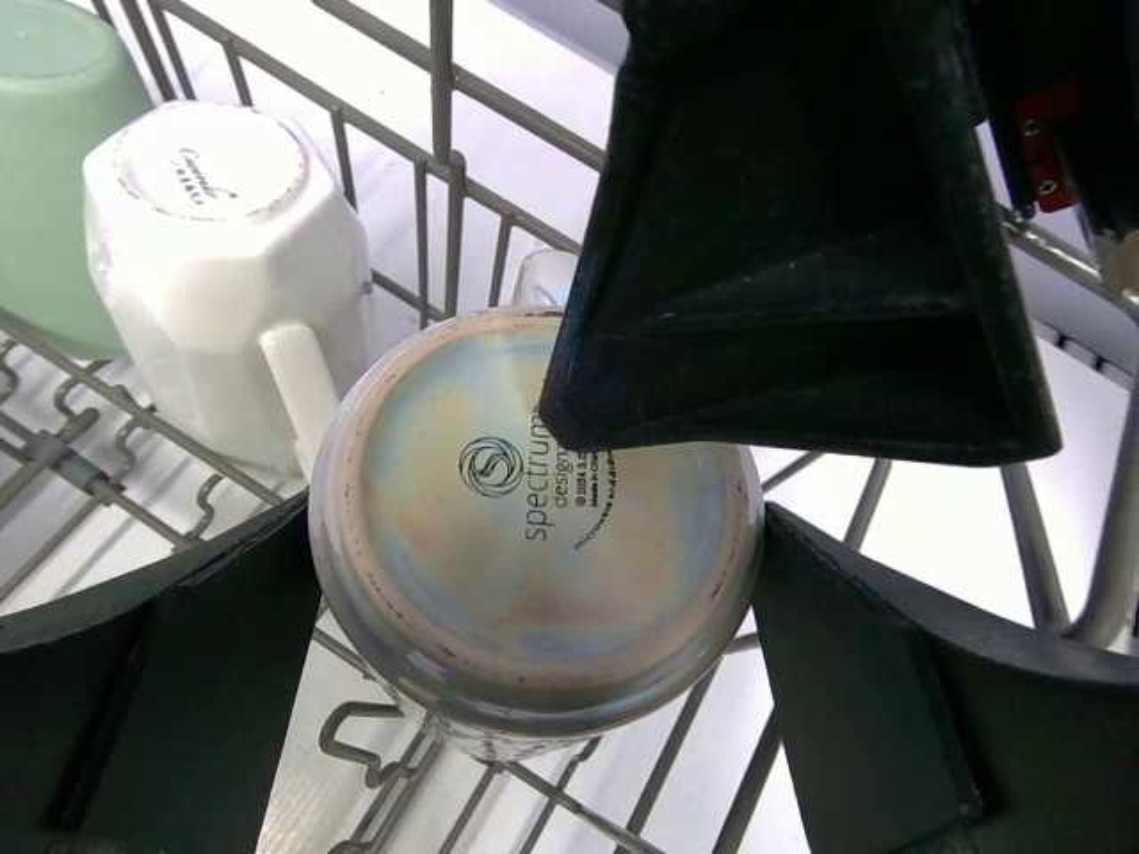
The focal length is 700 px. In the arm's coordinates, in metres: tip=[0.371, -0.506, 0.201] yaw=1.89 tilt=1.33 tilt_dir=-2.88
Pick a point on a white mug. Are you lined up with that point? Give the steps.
White mug: pixel (226, 249)
Going straight down, the gripper lands at: (539, 514)
Offset right in the image ≈ -0.081 m
Offset up in the image ≈ 0.069 m
Image right, in the arm's axes = (cos(yaw), sin(yaw)) = (cos(1.89), sin(1.89)) = (-0.314, 0.949)
Image up, in the arm's axes = (-sin(yaw), cos(yaw)) = (-0.949, -0.314)
Move = offset right × image right + offset up × image up = -0.081 × (-0.314, 0.949) + 0.069 × (-0.949, -0.314) = (-0.040, -0.099) m
New position = tip + move = (0.371, -0.506) + (-0.040, -0.099) = (0.331, -0.605) m
Length of the move = √((-0.040)² + (-0.099)²) = 0.107 m
Lined up (within 0.02 m)? 0.107 ≥ 0.02, so no
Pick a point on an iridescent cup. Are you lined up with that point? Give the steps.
Iridescent cup: pixel (536, 591)
Going straight down, the gripper lands at: (539, 514)
Offset right in the image ≈ -0.005 m
Offset up in the image ≈ -0.022 m
Image right, in the arm's axes = (cos(yaw), sin(yaw)) = (cos(1.89), sin(1.89)) = (-0.314, 0.949)
Image up, in the arm's axes = (-sin(yaw), cos(yaw)) = (-0.949, -0.314)
Move = offset right × image right + offset up × image up = -0.005 × (-0.314, 0.949) + (-0.022) × (-0.949, -0.314) = (0.022, 0.002) m
New position = tip + move = (0.371, -0.506) + (0.022, 0.002) = (0.393, -0.504) m
Length of the move = √(0.022² + 0.002²) = 0.022 m
Lined up (within 0.02 m)? 0.022 ≥ 0.02, so no
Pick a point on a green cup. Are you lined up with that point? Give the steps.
Green cup: pixel (73, 88)
Going straight down, the gripper lands at: (539, 514)
Offset right in the image ≈ -0.139 m
Offset up in the image ≈ 0.131 m
Image right, in the arm's axes = (cos(yaw), sin(yaw)) = (cos(1.89), sin(1.89)) = (-0.314, 0.949)
Image up, in the arm's axes = (-sin(yaw), cos(yaw)) = (-0.949, -0.314)
Move = offset right × image right + offset up × image up = -0.139 × (-0.314, 0.949) + 0.131 × (-0.949, -0.314) = (-0.081, -0.173) m
New position = tip + move = (0.371, -0.506) + (-0.081, -0.173) = (0.290, -0.679) m
Length of the move = √((-0.081)² + (-0.173)²) = 0.191 m
Lined up (within 0.02 m)? 0.191 ≥ 0.02, so no
